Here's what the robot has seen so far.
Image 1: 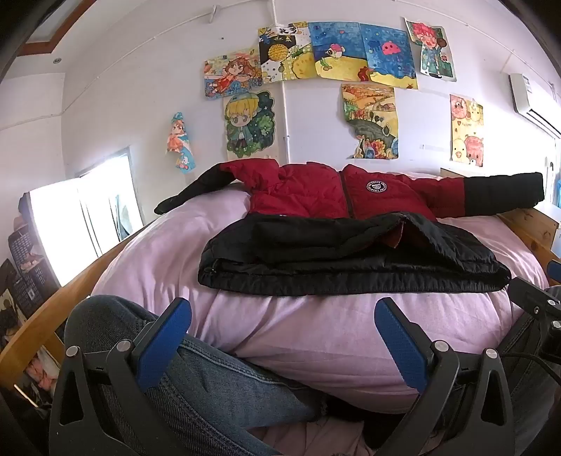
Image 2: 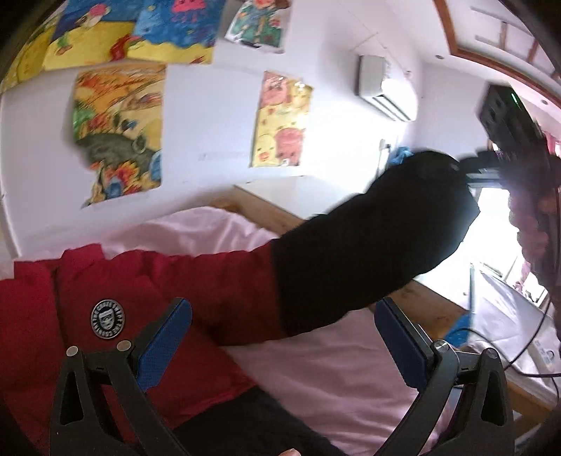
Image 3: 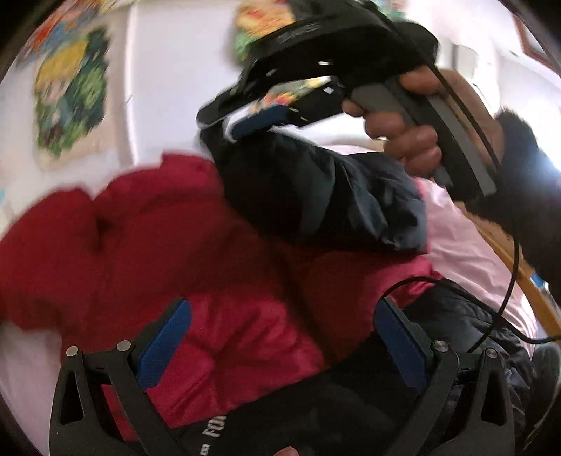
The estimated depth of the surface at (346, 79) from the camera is 103 mm.
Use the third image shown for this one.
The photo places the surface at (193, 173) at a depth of 275 mm.
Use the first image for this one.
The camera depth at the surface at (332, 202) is 581 mm.
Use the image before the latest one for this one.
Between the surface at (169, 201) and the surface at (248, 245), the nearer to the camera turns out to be the surface at (248, 245).
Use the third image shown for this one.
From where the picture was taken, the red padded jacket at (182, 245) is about 216 mm away.
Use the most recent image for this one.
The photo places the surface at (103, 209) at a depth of 189 mm.
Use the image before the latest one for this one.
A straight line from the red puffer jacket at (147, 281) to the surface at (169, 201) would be 343 mm long.
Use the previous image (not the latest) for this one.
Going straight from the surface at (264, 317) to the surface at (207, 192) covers 484 mm.
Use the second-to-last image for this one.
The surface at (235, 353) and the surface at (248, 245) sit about 225 mm from each other.
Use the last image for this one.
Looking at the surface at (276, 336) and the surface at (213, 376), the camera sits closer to the surface at (213, 376).
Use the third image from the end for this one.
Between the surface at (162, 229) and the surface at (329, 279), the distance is 320 mm.
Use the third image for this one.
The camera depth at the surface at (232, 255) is 244 mm.
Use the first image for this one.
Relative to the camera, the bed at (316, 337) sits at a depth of 217 mm.
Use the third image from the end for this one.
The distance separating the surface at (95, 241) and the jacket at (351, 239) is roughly 1897 mm.
